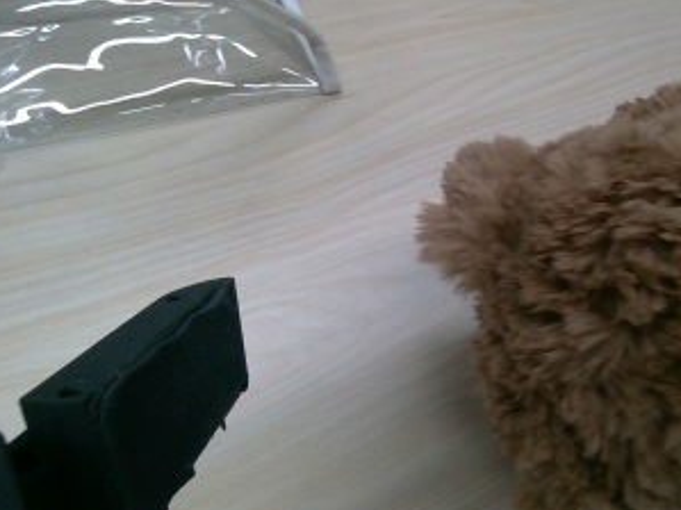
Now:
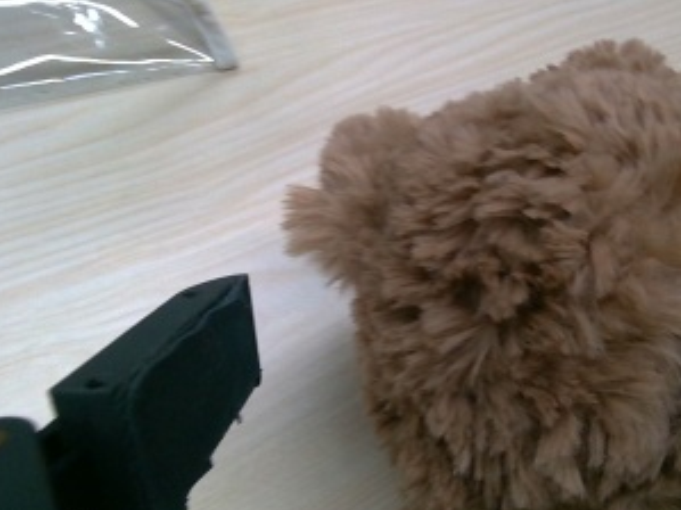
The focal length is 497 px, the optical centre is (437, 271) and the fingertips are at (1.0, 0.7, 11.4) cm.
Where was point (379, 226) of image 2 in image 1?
[510, 241]
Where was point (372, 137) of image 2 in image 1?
[497, 163]
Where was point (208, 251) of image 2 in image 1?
[320, 256]
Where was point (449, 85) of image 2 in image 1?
[534, 111]
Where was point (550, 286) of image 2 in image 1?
out of view
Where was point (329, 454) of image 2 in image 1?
[432, 443]
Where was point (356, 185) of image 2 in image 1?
[487, 205]
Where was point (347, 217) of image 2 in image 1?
[480, 232]
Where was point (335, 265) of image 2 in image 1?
[463, 273]
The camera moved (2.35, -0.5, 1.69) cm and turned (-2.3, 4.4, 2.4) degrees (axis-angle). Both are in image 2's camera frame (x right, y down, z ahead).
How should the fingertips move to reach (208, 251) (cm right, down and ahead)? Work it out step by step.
Same point in image 1: (320, 256)
Lens distortion: small
With the camera's turn undone = (320, 256) rotated by (2.3, -4.4, -2.4) degrees = (278, 241)
Disparity in x = 278 − 208 = 70 px
Pixels from centre = 278 − 437 = -159 px
Depth = (focal length × move right − pixels from centre × move ahead) / disparity = (497 × 2.35 − (-159) × 1.69) / 70 = (1167.95 − (-268.71)) / 70 = 1436.66 / 70 = 20.5 cm
Right of the camera = (x − centre x) × depth / focal length = (208 − 437) × 20.5 / 497 = -9.4 cm
Down from the camera = (y − centre y) × depth / focal length = (251 − 271) × 20.5 / 497 = -0.8 cm
Offset = (right, down, depth) − fingertips = (-9.4, -0.8, 20.5) − (1.0, 0.7, 11.4) = (-10.4, -1.5, 9.1) cm
Between the fingers? no
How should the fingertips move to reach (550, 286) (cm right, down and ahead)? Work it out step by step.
Same point in image 1: out of view, so can't triangulate
Depth by eye ≈ 8.2 cm
Right of the camera = (x − centre x) × depth / focal length = (550 − 437) × 8.2 / 497 = 1.9 cm
Down from the camera = (y − centre y) × depth / focal length = (286 − 271) × 8.2 / 497 = 0.2 cm
Offset = (right, down, depth) − fingertips = (1.9, 0.2, 8.2) − (1.0, 0.7, 11.4) = (0.9, -0.5, -3.2) cm
Between the fingers? maybe
